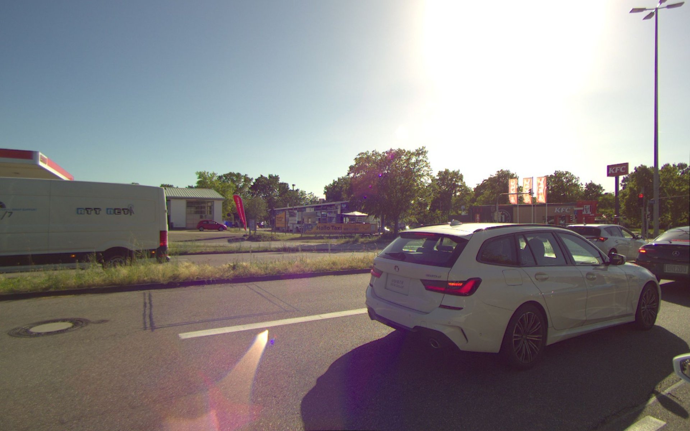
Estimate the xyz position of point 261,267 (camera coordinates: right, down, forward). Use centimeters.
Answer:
(-219, 120, 892)

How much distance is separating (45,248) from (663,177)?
284 feet

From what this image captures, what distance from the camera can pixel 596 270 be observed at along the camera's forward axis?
4.39 metres

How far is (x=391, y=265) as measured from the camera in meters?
3.88

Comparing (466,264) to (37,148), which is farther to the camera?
(37,148)

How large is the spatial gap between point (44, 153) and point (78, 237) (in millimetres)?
26081

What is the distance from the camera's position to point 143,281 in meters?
7.38

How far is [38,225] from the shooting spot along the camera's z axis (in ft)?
28.6

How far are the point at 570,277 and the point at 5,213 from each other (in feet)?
38.2

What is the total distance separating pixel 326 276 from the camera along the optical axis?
881 centimetres

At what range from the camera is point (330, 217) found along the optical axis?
143ft

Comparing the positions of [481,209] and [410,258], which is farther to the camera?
[481,209]

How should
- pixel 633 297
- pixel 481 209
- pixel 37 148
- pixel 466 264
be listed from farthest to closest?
1. pixel 481 209
2. pixel 37 148
3. pixel 633 297
4. pixel 466 264

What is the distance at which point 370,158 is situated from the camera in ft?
107

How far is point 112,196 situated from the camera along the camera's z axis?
9.62 meters

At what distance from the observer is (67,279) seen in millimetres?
6975

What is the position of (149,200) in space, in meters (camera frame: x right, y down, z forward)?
(-5.62, -0.47, 10.05)

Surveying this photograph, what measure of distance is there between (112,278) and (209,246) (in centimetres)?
1356

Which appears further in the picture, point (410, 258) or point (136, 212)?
point (136, 212)

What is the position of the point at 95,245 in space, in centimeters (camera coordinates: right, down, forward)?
(-664, 70, 931)

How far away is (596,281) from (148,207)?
34.2 ft

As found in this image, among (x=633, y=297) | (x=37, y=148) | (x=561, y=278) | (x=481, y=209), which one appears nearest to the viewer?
(x=561, y=278)

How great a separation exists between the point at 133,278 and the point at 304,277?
12.2ft
